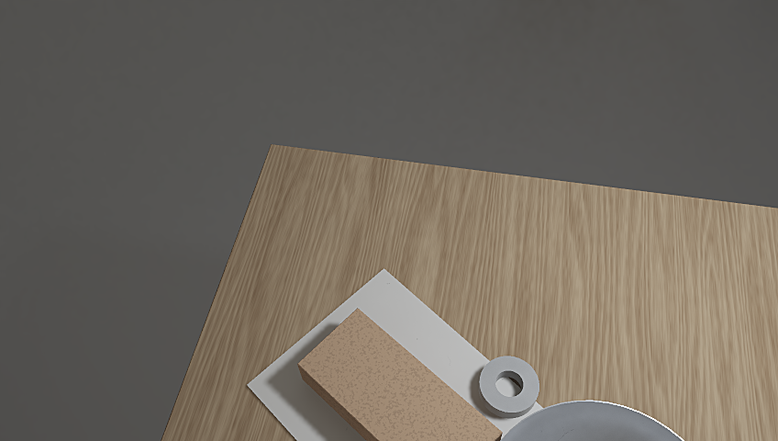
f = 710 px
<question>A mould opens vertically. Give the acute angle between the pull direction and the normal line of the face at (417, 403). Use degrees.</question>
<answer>About 0°.</answer>
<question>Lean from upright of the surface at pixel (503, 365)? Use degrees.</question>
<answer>About 90°.</answer>
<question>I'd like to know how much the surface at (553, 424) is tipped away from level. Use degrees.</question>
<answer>About 54°.</answer>
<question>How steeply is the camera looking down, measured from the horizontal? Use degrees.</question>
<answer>About 55°.</answer>
